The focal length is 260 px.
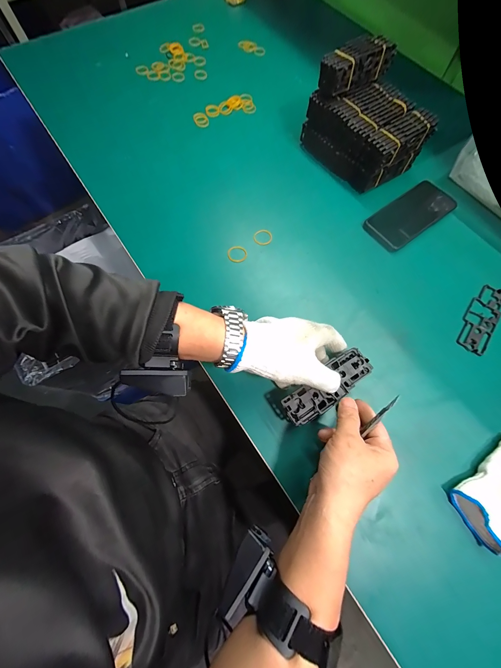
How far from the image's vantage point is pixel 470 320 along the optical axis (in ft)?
1.34

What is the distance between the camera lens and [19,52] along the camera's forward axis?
59.9 centimetres

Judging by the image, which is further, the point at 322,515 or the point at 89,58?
the point at 89,58

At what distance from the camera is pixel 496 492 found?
31.5 cm

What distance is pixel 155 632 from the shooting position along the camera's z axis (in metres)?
0.26

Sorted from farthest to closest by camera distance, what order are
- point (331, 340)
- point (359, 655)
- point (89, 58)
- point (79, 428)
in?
1. point (359, 655)
2. point (89, 58)
3. point (331, 340)
4. point (79, 428)

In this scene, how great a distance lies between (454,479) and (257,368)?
29.4cm

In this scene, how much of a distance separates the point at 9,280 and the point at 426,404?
18.87 inches

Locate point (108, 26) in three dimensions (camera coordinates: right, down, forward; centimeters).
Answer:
(-35.4, -76.7, 66.0)

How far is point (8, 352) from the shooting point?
0.681ft

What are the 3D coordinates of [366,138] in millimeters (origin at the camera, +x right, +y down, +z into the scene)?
(189, -317, 430)

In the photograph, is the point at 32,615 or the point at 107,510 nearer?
the point at 32,615

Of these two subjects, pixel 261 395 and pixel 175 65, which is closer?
pixel 261 395

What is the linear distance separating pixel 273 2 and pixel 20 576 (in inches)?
47.89

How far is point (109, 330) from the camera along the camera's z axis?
245 mm

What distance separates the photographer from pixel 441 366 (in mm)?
386

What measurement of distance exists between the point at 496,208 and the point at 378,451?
0.51m

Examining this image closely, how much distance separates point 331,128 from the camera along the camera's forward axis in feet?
1.51

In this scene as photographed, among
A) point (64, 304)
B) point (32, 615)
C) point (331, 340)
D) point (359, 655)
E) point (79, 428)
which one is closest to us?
point (32, 615)

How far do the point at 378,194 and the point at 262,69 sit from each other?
0.45m

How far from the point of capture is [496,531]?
30.0 centimetres

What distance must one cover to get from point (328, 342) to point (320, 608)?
0.25 m

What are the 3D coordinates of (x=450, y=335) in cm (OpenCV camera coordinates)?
(30.4, 0.3, 40.2)
